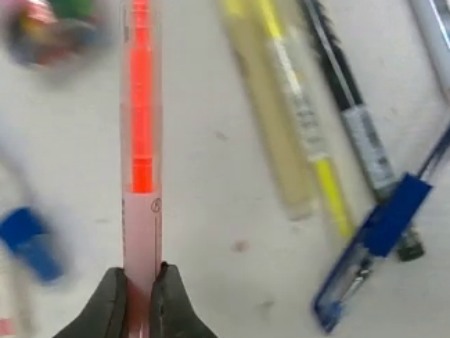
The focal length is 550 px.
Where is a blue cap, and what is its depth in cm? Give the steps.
Pixel: (22, 232)
Edges: (7, 217), (63, 272)
Size in pixels = √((63 - 7)² + (272 - 217)²) = 78 px
True size ≈ 3.7 cm
Depth = focal length · true size / size in pixels = 550 · 3.7 / 78 = 26.1 cm
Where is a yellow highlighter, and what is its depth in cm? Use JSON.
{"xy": [291, 79], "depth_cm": 20.9}
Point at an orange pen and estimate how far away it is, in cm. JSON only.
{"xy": [140, 103], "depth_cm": 12.7}
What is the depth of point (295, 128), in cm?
21.0
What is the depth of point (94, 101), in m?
0.25
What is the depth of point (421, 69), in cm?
18.8
